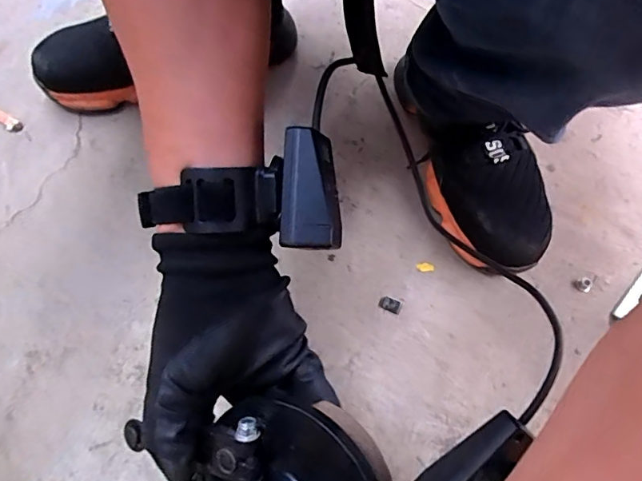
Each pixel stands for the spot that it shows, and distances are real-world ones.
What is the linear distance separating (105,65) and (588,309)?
0.525 meters

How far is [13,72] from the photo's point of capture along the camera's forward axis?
1.823 feet

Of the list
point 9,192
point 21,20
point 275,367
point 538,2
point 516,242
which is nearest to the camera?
point 538,2

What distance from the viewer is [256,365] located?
30.6 centimetres

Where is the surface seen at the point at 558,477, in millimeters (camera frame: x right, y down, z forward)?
(87, 86, 179)

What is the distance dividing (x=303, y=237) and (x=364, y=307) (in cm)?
18.1

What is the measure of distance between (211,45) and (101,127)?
1.049 ft

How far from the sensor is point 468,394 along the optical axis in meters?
0.399

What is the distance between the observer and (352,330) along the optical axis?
424 millimetres

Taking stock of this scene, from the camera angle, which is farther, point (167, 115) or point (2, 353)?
point (2, 353)

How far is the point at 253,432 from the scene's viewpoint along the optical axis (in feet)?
0.867

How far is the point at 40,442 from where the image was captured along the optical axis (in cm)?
38.4

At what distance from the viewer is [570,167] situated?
0.512 metres

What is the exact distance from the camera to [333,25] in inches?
24.03

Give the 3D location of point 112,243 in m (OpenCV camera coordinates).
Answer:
(-0.188, 0.001, 0.453)

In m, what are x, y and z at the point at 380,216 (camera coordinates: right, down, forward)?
(0.060, -0.024, 0.474)

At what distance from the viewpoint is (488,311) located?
1.422 feet

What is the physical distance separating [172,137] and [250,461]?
17.7 centimetres

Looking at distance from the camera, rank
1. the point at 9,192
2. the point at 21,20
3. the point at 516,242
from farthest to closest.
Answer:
1. the point at 21,20
2. the point at 9,192
3. the point at 516,242

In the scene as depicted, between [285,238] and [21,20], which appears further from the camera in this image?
[21,20]

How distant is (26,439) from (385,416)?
10.68 inches

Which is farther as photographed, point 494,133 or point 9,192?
point 9,192

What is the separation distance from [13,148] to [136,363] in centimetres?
26.8
